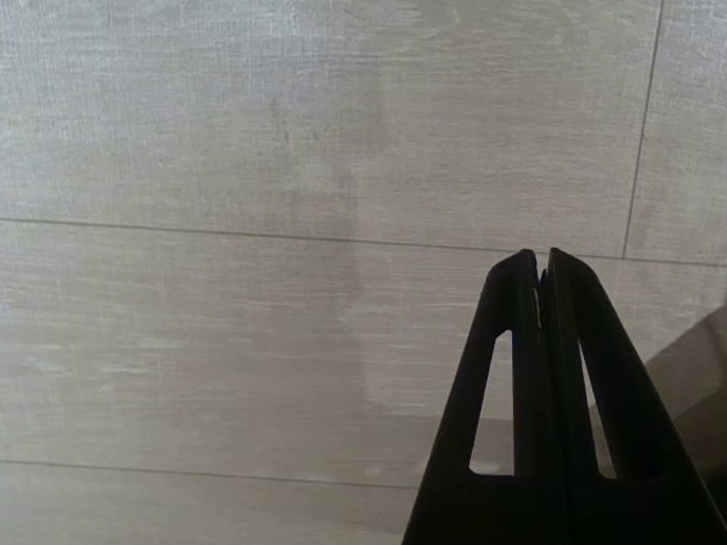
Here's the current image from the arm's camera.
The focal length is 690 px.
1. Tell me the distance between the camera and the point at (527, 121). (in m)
0.41 metres
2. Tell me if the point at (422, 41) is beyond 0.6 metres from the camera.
no
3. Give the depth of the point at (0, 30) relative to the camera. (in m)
0.45 metres
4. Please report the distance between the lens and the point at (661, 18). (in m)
0.37 metres
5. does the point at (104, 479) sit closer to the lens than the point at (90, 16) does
no
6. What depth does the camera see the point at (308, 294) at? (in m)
0.48 metres
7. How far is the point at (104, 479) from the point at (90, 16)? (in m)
0.34 metres
